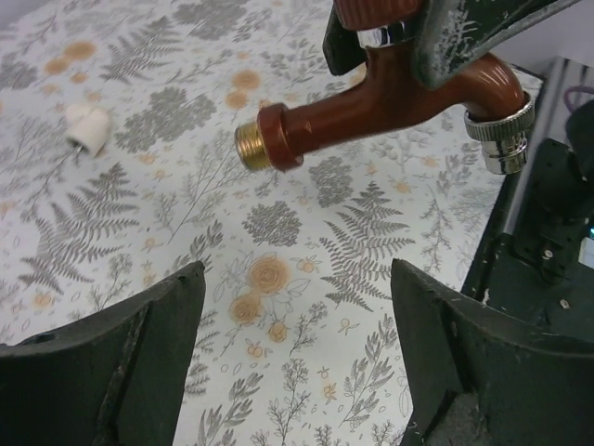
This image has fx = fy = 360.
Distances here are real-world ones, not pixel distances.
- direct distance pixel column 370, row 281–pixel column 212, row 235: 0.173 meters
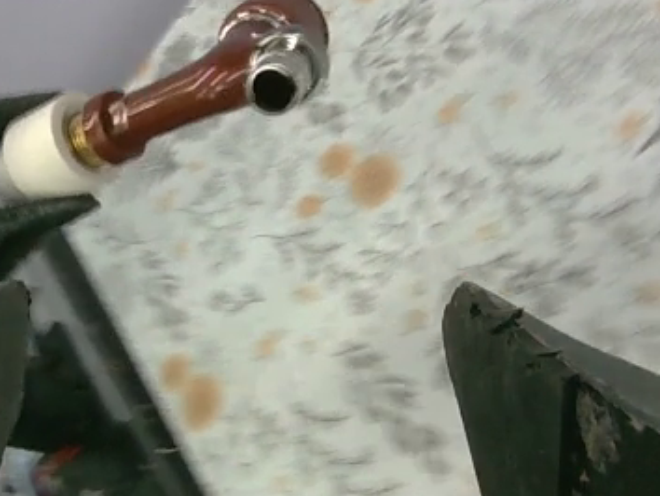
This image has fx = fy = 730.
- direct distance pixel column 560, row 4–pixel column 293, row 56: 0.311 meters
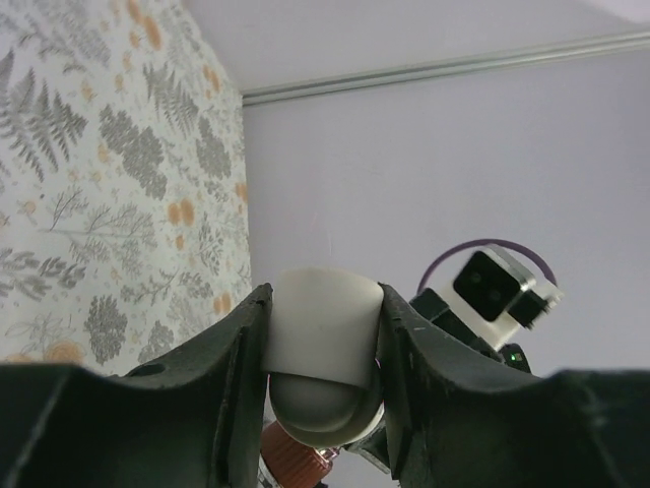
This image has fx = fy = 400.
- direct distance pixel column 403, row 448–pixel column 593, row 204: 0.903 meters
